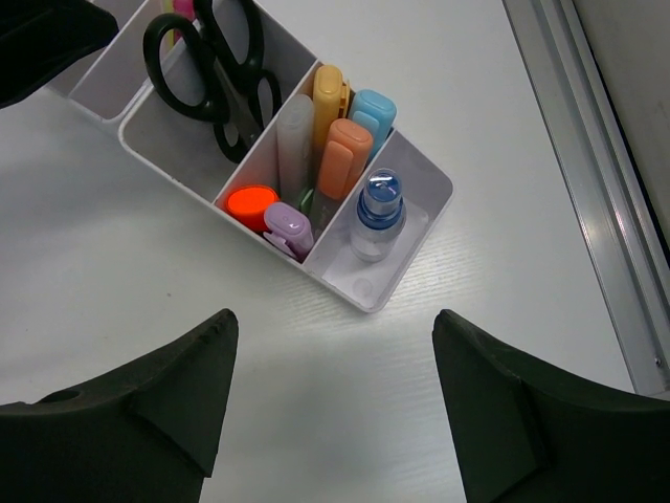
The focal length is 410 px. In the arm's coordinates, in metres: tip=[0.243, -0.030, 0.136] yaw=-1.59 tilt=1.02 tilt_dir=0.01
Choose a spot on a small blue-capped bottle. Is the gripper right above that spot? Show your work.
Small blue-capped bottle: at (380, 215)
Going straight down, the gripper lands at: (345, 324)
Gap right in the picture: about 0.020 m
Gap up in the picture: about 0.049 m
Picture right, in the arm's axes = (cos(yaw), sin(yaw)) = (cos(-1.59), sin(-1.59)) = (-0.019, -1.000)
Picture up, in the arm's axes = (-sin(yaw), cos(yaw)) = (1.000, -0.019)
Move = gap right * picture right + gap up * picture up = 0.020 * (-0.019, -1.000) + 0.049 * (1.000, -0.019) = (0.049, -0.021) m
Goal = tip + move = (0.243, -0.030) + (0.049, -0.021) = (0.292, -0.051) m
Distance to move = sqrt(0.049^2 + (-0.021)^2) = 0.053 m
Lined up (within 0.02 m)? 0.053 >= 0.02, so no
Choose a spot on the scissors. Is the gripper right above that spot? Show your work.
Scissors: at (231, 100)
Going straight down, the gripper lands at: (345, 324)
Gap right in the picture: about -0.056 m
Gap up in the picture: about 0.115 m
Picture right, in the arm's axes = (cos(yaw), sin(yaw)) = (cos(-1.59), sin(-1.59)) = (-0.019, -1.000)
Picture up, in the arm's axes = (-sin(yaw), cos(yaw)) = (1.000, -0.019)
Move = gap right * picture right + gap up * picture up = -0.056 * (-0.019, -1.000) + 0.115 * (1.000, -0.019) = (0.116, 0.054) m
Goal = tip + move = (0.243, -0.030) + (0.116, 0.054) = (0.359, 0.024) m
Distance to move = sqrt(0.116^2 + 0.054^2) = 0.128 m
Lined up (within 0.02 m)? 0.128 >= 0.02, so no
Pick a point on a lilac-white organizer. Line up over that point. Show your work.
Lilac-white organizer: at (178, 146)
Going straight down, the gripper lands at: (345, 324)
Gap right in the picture: about -0.085 m
Gap up in the picture: about 0.092 m
Picture right, in the arm's axes = (cos(yaw), sin(yaw)) = (cos(-1.59), sin(-1.59)) = (-0.019, -1.000)
Picture up, in the arm's axes = (-sin(yaw), cos(yaw)) = (1.000, -0.019)
Move = gap right * picture right + gap up * picture up = -0.085 * (-0.019, -1.000) + 0.092 * (1.000, -0.019) = (0.094, 0.083) m
Goal = tip + move = (0.243, -0.030) + (0.094, 0.083) = (0.337, 0.053) m
Distance to move = sqrt(0.094^2 + 0.083^2) = 0.125 m
Lined up before moving (within 0.02 m)? 0.125 >= 0.02, so no
